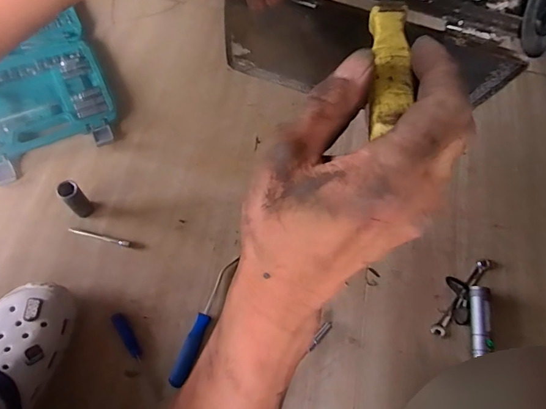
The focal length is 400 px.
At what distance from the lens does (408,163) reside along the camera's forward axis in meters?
0.16

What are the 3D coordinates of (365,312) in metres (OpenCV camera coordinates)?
(0.134, 0.158, 0.595)

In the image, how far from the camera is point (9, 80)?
665 millimetres

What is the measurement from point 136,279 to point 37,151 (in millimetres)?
269

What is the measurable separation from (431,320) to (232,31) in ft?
1.57

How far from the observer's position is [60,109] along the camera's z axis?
64.9 cm

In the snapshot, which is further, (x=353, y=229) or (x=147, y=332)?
(x=147, y=332)

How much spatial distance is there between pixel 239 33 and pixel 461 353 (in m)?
0.52

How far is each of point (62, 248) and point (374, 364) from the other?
481 mm

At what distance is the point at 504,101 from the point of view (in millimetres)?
749

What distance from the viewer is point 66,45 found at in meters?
0.69

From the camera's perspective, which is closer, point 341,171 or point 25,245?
point 341,171

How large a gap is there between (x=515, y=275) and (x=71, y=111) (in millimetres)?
745

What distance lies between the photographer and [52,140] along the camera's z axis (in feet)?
2.08

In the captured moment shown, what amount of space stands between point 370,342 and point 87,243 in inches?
17.35

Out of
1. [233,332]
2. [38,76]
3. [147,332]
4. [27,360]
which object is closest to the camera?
[233,332]

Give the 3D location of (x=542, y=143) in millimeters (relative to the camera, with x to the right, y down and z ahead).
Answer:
(493, -112, 765)

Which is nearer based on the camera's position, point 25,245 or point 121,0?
point 25,245

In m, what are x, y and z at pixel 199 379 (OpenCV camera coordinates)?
(-0.040, 0.094, 0.215)

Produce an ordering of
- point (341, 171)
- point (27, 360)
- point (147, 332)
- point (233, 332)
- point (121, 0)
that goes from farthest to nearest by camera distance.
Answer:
point (121, 0) > point (147, 332) > point (27, 360) > point (233, 332) > point (341, 171)

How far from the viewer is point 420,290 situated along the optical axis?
1.974 ft

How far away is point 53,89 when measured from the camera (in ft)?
2.18

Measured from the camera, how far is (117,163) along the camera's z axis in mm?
651
